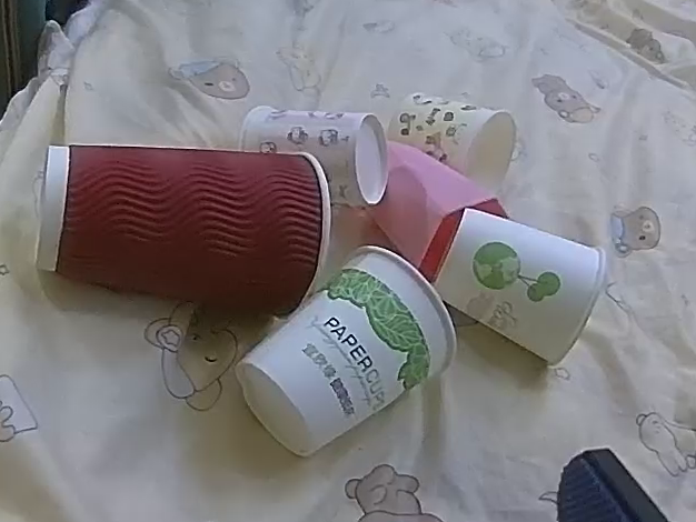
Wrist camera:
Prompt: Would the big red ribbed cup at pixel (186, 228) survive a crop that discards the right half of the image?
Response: yes

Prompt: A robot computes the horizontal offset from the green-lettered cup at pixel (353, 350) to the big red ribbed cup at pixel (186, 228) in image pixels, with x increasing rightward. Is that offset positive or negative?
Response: negative

